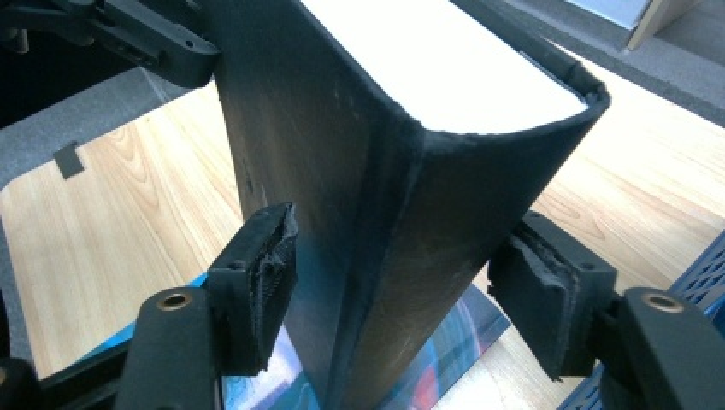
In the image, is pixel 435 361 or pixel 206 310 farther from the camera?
pixel 435 361

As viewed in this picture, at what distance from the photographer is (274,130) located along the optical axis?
0.121 m

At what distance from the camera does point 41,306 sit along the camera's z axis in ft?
0.995

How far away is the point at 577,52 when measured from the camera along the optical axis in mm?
1336

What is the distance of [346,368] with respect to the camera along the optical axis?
0.134 m

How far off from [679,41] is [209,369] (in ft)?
6.004

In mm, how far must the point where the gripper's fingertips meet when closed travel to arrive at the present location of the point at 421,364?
151

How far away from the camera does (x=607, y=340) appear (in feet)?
0.216

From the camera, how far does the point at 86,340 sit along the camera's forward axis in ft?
0.936

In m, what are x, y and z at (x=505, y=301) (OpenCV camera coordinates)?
(0.034, 0.023, 0.087)

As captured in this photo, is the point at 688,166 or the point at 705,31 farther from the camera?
the point at 705,31

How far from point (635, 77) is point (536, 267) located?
5.017ft

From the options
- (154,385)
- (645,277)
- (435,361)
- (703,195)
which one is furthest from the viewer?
(703,195)

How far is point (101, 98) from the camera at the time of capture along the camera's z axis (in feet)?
4.573

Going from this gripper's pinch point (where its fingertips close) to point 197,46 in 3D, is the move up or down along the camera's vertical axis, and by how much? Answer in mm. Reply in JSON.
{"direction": "up", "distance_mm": 68}

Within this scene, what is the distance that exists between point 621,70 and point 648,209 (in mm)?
1241

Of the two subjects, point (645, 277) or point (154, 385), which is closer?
point (154, 385)

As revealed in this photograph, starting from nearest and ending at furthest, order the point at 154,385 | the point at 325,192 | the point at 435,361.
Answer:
the point at 154,385, the point at 325,192, the point at 435,361

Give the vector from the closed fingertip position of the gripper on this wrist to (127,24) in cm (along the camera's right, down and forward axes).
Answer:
(-9.4, -7.2, 2.1)

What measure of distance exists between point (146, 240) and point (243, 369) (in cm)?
31.4

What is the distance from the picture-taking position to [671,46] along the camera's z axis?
4.312 ft

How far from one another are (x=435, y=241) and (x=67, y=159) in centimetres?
45.7

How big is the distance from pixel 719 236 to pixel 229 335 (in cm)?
37.1

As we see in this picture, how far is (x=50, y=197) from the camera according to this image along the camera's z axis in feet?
1.204

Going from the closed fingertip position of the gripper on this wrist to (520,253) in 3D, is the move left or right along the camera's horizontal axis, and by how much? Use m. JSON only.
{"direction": "right", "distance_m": 0.025}

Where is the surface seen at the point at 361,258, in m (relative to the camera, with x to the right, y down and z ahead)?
(0.000, 0.013, 0.088)

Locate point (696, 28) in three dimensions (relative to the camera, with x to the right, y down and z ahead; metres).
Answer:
(1.230, -0.648, 1.358)
